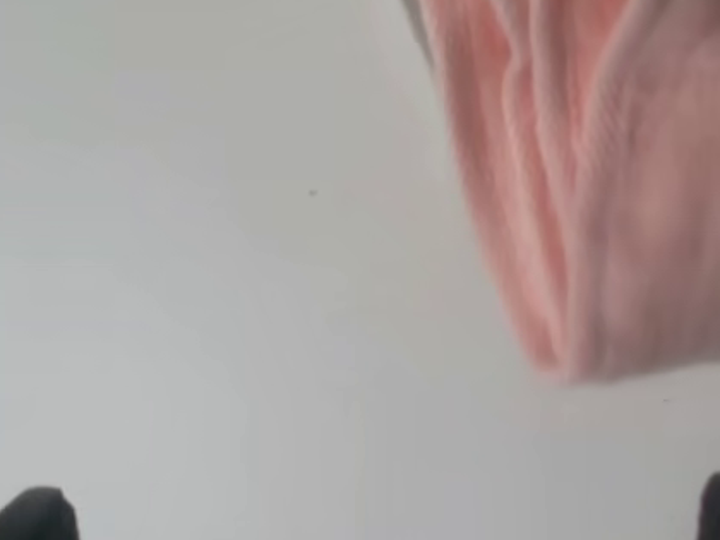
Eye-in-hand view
Question: dist the point at (491, 225) to the point at (679, 482) (millimetres)? Just the number.
Answer: 109

Question: what's the real distance the point at (28, 215) to the point at (415, 196)
(Unit: millimetres) Just the number.
Answer: 146

Question: Work out how far the point at (28, 215) is from the camera's viewpoint. (Unit: millimetres) Just the number.
Answer: 390

